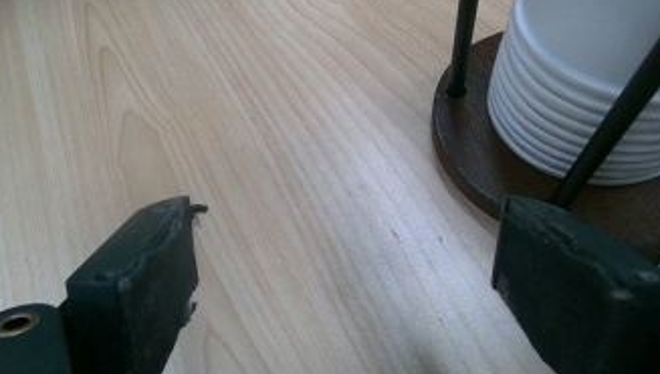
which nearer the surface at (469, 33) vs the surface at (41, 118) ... the surface at (469, 33)
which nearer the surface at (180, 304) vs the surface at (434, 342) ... the surface at (180, 304)
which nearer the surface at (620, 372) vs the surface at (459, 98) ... the surface at (620, 372)
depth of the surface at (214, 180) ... 19.7 centimeters
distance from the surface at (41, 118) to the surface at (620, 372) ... 26.6 centimeters
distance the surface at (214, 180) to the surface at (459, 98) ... 11.3 centimeters
